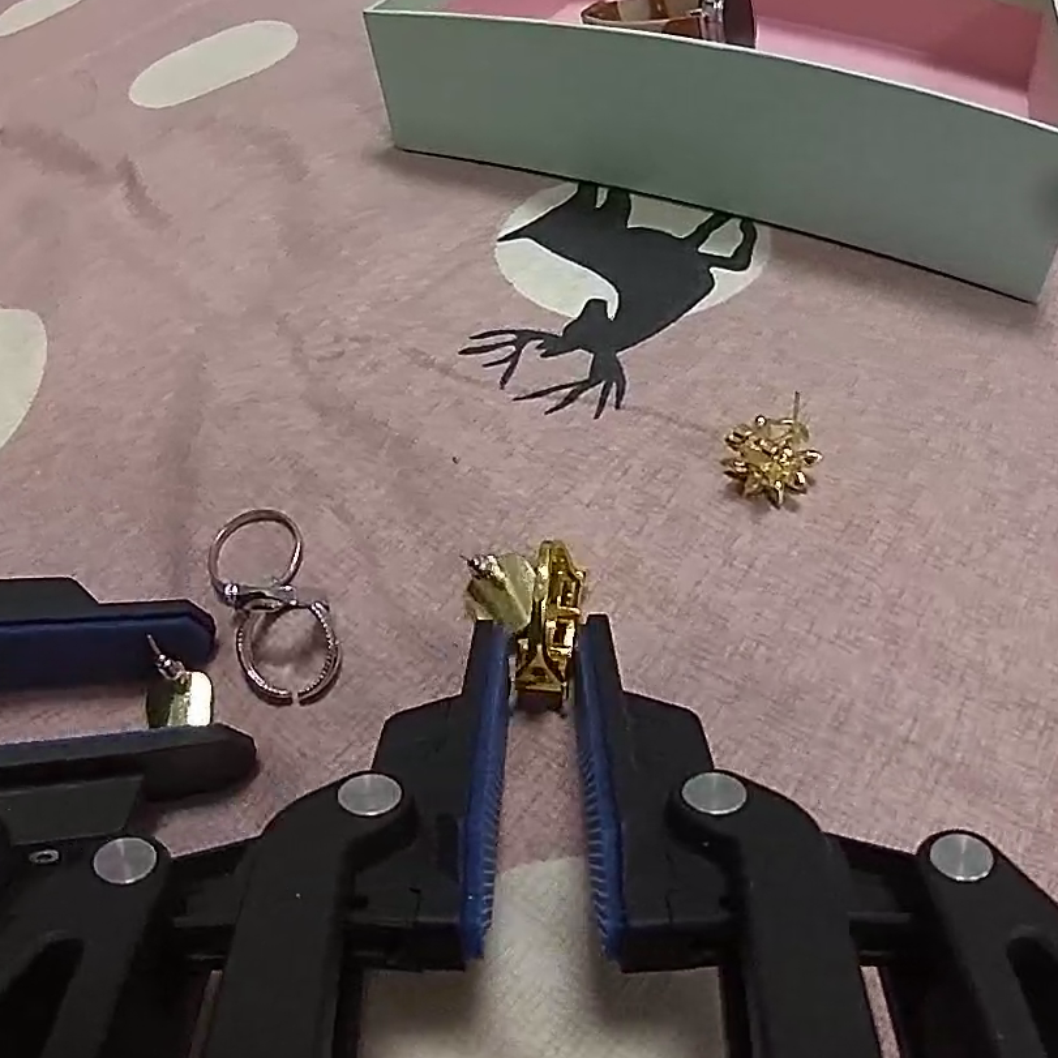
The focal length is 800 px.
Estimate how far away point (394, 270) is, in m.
0.192
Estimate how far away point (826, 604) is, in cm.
12.6
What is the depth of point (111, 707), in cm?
11.8
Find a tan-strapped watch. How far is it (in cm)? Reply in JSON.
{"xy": [716, 8], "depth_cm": 22.6}
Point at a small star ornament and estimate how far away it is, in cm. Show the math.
Location: (767, 461)
Edge pixels: (754, 419), (794, 498)
Apparent size = sqrt((794 - 754)^2 + (498 - 419)^2) = 89 px
True size: about 1.7 cm
Distance from the camera = focal length * true size / apparent size = 800 * 1.7 / 89 = 15.3 cm
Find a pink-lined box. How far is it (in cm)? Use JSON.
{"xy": [906, 102], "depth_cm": 15.4}
